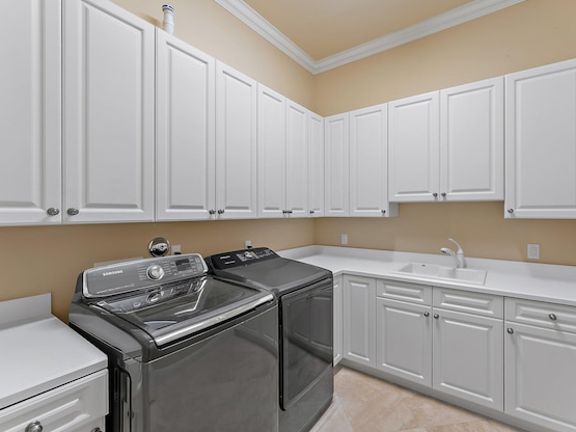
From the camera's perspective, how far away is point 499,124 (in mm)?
2049

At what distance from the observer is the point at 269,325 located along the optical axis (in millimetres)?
1503

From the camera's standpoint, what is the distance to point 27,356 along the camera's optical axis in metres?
1.09

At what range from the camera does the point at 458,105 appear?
7.30ft

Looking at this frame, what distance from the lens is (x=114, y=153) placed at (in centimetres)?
140

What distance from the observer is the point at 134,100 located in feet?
4.81

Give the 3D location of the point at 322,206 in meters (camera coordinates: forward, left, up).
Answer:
(3.00, -0.37, 0.10)

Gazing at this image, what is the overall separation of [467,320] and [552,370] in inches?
19.2

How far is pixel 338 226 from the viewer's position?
10.9 feet

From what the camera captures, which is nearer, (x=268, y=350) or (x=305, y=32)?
(x=268, y=350)

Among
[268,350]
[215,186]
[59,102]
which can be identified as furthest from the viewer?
[215,186]

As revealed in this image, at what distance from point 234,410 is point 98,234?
120cm

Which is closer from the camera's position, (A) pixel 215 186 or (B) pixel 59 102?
(B) pixel 59 102

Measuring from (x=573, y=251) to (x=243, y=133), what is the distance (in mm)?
2571

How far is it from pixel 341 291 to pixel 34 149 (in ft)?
7.13

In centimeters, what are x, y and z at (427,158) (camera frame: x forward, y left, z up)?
(239, -119, 49)

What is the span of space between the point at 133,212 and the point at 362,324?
1.94m

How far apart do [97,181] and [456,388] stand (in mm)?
2549

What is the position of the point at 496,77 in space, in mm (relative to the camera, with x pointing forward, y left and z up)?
(2187, -1659, 1099)

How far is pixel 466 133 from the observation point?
219 centimetres

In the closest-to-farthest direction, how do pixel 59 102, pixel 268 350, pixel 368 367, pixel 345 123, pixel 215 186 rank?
1. pixel 59 102
2. pixel 268 350
3. pixel 215 186
4. pixel 368 367
5. pixel 345 123

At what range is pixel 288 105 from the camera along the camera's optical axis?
8.30ft

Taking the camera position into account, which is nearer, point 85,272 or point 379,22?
point 85,272
